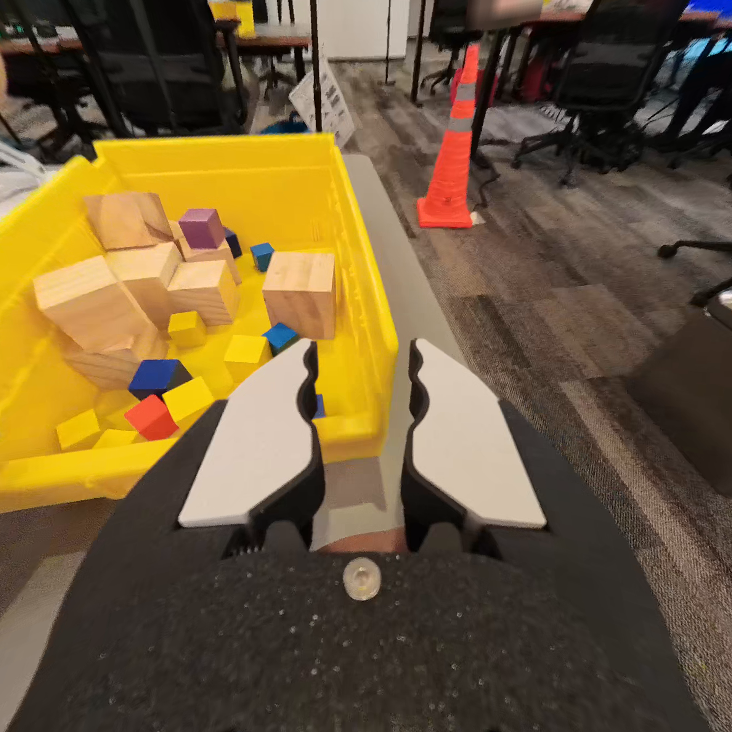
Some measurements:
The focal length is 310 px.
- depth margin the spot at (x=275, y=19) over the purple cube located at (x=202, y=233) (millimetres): 3345
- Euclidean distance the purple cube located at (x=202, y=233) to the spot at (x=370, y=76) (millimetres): 5754
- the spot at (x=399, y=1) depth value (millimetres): 4559
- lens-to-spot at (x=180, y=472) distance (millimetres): 70
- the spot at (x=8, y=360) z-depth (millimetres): 170
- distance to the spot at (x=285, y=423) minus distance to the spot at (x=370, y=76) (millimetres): -4301
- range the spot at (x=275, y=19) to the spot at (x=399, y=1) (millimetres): 2259
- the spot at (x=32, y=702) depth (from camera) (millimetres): 40
